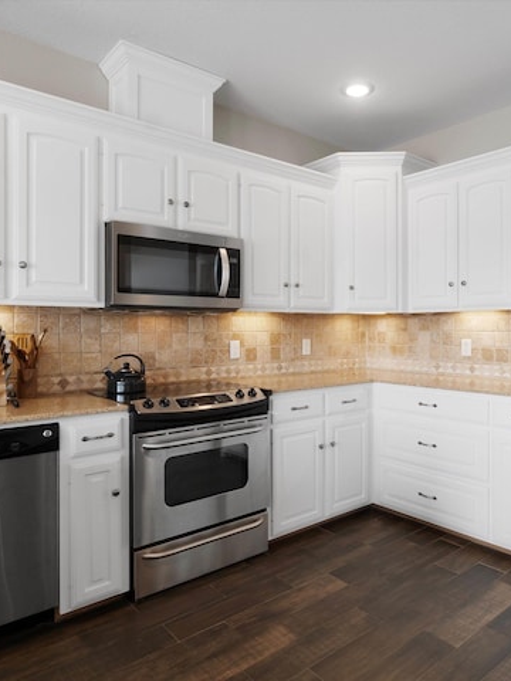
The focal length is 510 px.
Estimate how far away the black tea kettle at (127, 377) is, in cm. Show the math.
Opposite edges: (125, 353), (125, 400)
Physical span ~ 24.1 cm
Apparent span = 400 - 353 = 47 px
Depth = focal length * physical span / apparent span = 510 * 24.1 / 47 = 261.5 cm
